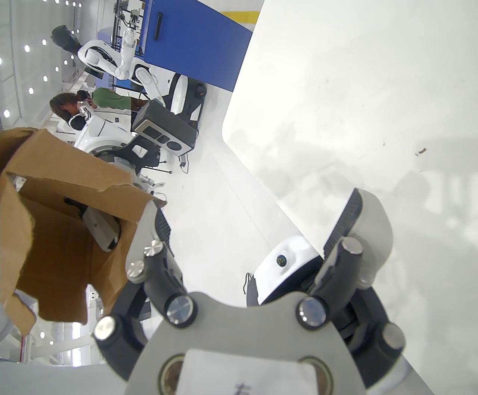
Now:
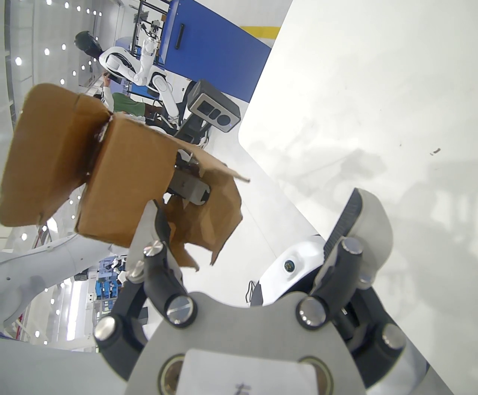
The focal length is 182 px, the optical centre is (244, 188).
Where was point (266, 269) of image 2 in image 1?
[260, 262]
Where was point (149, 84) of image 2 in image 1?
[132, 77]
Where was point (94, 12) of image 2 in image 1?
[73, 4]
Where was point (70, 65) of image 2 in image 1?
[51, 61]
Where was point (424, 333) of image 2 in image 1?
[409, 339]
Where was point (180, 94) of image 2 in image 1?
[166, 86]
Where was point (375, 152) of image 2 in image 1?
[357, 150]
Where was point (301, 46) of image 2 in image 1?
[281, 33]
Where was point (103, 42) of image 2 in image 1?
[84, 35]
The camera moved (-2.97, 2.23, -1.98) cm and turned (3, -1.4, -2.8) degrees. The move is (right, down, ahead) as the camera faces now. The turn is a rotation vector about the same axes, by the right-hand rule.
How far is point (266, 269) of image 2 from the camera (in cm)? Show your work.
In image 1: (260, 262)
Lens distortion: small
Without the rotation = (260, 262) rotated by (-3, 1.4, 2.8) degrees = (261, 274)
Disparity in x = 261 − 266 = -5 px, too small to triangulate
Depth by eye ≈ 144.9 cm
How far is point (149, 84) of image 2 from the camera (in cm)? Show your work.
In image 1: (132, 77)
Lens distortion: too large to triangulate
Depth by eye ≈ 203.2 cm
